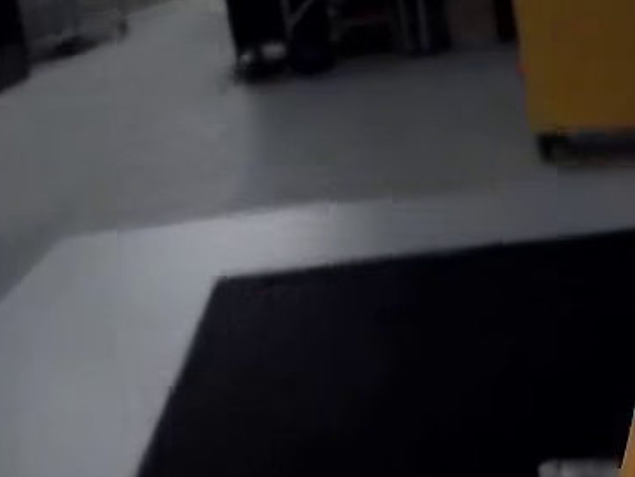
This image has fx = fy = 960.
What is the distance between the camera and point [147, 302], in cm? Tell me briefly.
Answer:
Roughly 92.2 cm.
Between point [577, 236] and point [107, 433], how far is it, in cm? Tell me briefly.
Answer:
About 50.0 cm, straight-line.
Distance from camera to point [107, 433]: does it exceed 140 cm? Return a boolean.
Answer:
False
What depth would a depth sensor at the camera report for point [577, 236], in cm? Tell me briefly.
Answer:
91.5 cm.
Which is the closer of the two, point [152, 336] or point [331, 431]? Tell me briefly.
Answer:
Closer: point [331, 431]
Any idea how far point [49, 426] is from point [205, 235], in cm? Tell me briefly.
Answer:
Roughly 45.0 cm in a straight line.
